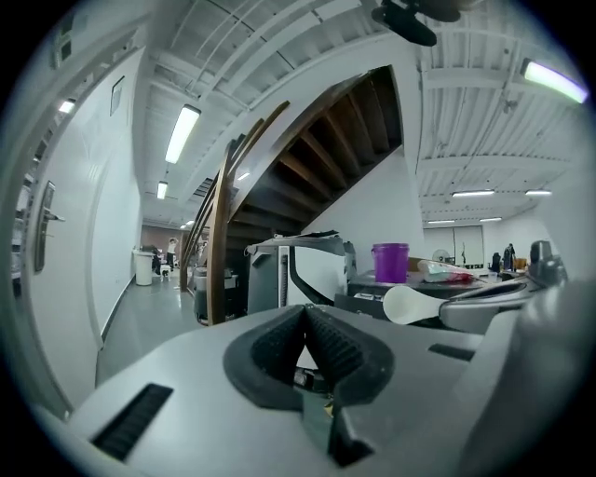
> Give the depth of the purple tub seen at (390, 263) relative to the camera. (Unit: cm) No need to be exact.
51 centimeters, roughly.
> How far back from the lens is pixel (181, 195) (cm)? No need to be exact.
Close to 301 centimeters.
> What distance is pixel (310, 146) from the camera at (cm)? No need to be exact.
Pixel (310, 146) sits about 117 centimeters away.
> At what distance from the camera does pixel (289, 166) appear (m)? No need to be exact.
Maybe 1.26 meters.
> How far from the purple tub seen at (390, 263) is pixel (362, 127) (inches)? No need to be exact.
That's roughly 56 inches.
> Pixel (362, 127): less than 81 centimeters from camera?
no
